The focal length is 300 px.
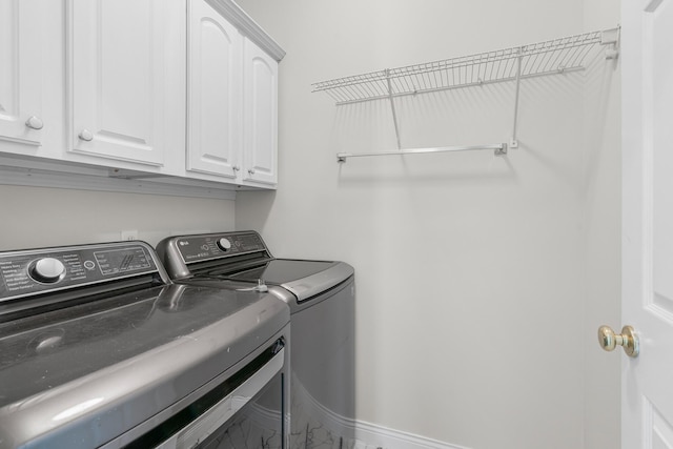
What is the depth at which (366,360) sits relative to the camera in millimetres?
1766

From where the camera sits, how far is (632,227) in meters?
0.70

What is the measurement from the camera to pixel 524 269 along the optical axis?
4.84ft

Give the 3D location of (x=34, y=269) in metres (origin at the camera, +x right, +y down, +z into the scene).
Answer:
(-0.90, 0.13, 0.90)

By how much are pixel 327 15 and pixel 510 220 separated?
1593 millimetres

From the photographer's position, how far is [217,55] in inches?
56.8

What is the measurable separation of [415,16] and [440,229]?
117 centimetres

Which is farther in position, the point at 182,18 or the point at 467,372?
the point at 467,372

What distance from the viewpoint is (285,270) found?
1498 mm

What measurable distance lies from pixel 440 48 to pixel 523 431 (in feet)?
6.51

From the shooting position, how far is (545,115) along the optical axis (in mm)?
1427

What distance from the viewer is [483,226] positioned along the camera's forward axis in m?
1.54

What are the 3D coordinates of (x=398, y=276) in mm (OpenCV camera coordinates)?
(346, 290, 1705)

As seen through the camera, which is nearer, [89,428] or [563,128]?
[89,428]

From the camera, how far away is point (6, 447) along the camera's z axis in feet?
1.25

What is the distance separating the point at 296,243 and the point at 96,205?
3.35 ft

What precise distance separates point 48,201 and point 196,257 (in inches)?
22.5

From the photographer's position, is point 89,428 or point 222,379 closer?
point 89,428

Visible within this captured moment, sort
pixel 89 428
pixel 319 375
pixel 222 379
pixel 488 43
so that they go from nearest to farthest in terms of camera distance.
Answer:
pixel 89 428 → pixel 222 379 → pixel 319 375 → pixel 488 43

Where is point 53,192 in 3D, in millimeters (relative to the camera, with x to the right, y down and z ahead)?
(-1086, -121, 1162)

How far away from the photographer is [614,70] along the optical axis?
107 centimetres

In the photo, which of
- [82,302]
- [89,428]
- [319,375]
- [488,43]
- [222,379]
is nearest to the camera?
[89,428]

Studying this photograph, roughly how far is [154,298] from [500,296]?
4.99 feet
